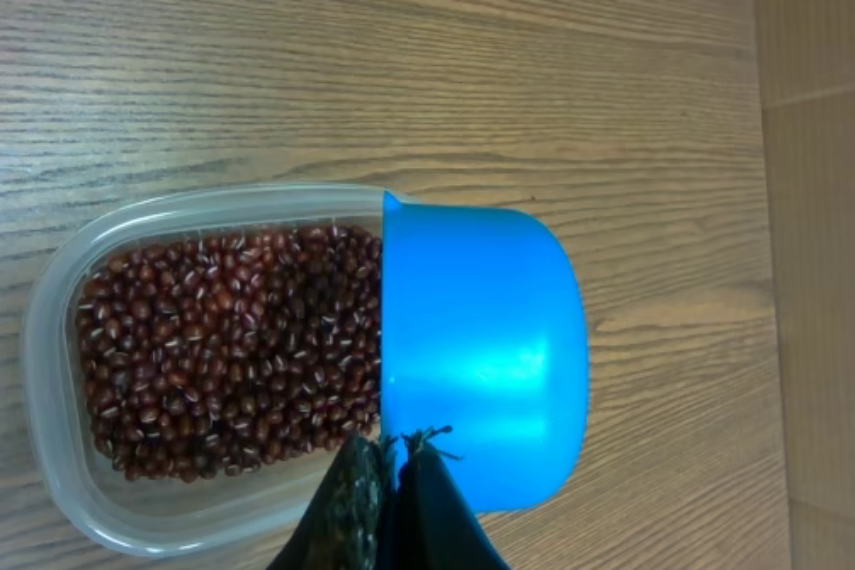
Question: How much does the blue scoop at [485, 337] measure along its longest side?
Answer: About 6.8 cm.

